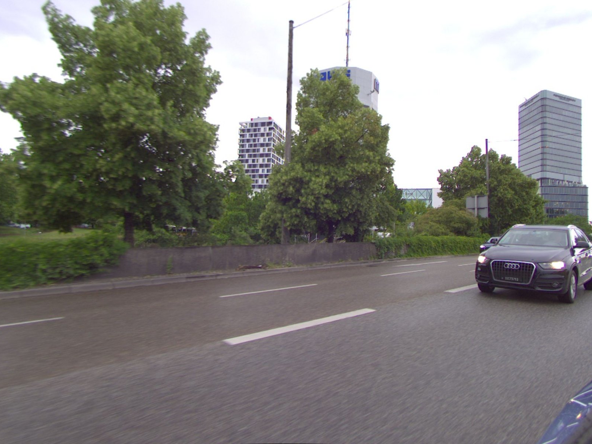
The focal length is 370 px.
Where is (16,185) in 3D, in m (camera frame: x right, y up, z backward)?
(-7.06, 0.89, -9.11)

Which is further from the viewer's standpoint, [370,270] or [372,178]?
[372,178]

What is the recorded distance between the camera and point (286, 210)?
16.3 meters

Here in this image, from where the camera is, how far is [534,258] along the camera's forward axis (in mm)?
7632

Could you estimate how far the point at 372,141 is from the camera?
59.5ft

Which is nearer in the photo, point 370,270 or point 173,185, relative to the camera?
point 173,185

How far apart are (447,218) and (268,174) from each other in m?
18.1

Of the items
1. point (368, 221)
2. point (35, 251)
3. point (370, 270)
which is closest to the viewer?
point (35, 251)

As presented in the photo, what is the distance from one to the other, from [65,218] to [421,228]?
68.5 feet

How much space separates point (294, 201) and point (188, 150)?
630 cm

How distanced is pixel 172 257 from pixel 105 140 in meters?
3.83

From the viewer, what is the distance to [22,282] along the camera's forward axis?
8.67 meters

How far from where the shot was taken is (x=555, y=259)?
7.48 m

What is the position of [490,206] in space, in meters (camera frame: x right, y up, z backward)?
(18.40, 1.40, -35.20)

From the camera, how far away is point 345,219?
57.1 feet

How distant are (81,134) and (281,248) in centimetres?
774

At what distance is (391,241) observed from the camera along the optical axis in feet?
63.3

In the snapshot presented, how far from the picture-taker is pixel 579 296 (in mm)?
7681

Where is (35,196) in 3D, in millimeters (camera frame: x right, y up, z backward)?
(-7966, 747, -11019)

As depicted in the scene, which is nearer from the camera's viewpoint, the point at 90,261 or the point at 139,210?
the point at 90,261

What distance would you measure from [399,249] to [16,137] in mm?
17160

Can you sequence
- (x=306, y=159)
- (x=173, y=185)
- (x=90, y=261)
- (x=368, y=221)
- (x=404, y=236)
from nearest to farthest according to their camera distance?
(x=90, y=261)
(x=173, y=185)
(x=306, y=159)
(x=368, y=221)
(x=404, y=236)

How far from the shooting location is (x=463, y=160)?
41.4 metres
